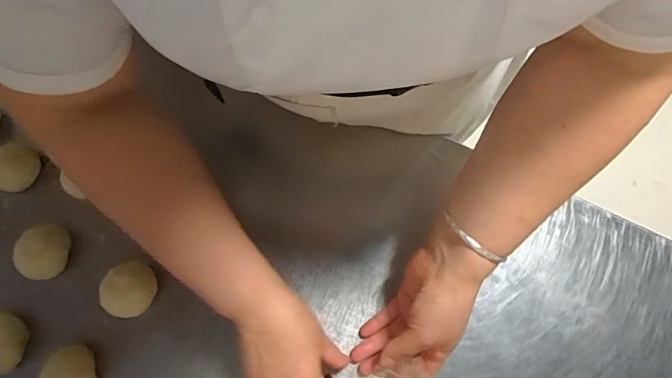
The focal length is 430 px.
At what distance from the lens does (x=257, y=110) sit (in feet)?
2.18

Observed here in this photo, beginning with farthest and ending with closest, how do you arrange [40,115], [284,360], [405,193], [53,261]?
1. [405,193]
2. [53,261]
3. [284,360]
4. [40,115]

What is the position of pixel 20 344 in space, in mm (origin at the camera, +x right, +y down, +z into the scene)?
(-324, 160, 431)

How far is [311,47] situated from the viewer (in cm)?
23.8

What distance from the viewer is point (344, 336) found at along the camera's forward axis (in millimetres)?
464

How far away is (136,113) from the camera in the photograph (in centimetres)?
34.0

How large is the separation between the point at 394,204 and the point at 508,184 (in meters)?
0.23

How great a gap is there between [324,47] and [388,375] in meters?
0.34

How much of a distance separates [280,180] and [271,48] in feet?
1.38

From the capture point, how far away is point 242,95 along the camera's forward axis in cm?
65.9

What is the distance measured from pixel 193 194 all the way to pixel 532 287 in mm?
371

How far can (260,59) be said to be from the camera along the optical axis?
0.792ft

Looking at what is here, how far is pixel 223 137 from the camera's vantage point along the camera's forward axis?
64.7cm

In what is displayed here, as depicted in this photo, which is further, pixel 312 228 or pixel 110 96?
pixel 312 228

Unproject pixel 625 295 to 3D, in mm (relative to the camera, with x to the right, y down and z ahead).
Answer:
(313, 115, 489)

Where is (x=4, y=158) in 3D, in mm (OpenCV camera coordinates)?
(-369, -33, 461)

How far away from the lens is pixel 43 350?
0.46 meters

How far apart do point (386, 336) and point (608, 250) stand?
271 millimetres

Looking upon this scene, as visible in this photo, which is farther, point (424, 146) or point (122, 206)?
point (424, 146)

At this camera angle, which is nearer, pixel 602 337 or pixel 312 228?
pixel 602 337

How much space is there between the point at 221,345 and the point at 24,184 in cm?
29.6

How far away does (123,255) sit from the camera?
513 mm

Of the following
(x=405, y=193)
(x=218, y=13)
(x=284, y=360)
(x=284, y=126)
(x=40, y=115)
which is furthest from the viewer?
(x=284, y=126)
